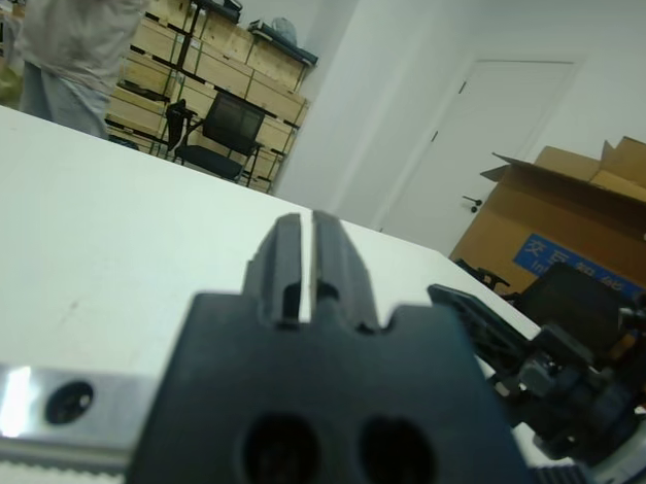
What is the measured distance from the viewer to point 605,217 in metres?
1.367

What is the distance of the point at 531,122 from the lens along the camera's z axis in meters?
1.839

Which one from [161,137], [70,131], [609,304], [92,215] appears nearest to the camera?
[92,215]

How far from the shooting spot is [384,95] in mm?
2230

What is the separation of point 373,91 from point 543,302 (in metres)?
1.674

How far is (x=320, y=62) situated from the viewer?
2.125m

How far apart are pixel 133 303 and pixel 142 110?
200.2cm

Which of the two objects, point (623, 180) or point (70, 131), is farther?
point (623, 180)

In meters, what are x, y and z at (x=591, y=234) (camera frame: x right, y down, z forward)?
(1.178, -0.034, 1.393)

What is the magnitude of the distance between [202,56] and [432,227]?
6.011ft

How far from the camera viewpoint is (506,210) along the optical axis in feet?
5.665

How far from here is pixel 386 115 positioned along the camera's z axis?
229.9 cm

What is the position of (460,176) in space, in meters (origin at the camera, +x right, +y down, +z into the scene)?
(0.922, -0.442, 2.119)

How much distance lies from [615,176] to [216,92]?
206.3cm

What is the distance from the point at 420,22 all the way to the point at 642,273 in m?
1.952

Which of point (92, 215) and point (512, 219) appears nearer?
point (92, 215)

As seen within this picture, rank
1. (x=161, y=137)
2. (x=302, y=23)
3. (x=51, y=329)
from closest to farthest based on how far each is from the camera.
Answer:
(x=51, y=329)
(x=161, y=137)
(x=302, y=23)

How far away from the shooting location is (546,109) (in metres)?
1.785

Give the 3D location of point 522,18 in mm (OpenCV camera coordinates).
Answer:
(1321, -1484, 2060)

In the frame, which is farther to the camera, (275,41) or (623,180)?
(275,41)

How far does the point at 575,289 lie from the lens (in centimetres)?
128.3

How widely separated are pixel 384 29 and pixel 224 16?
1044 millimetres

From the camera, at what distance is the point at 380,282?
0.488 metres
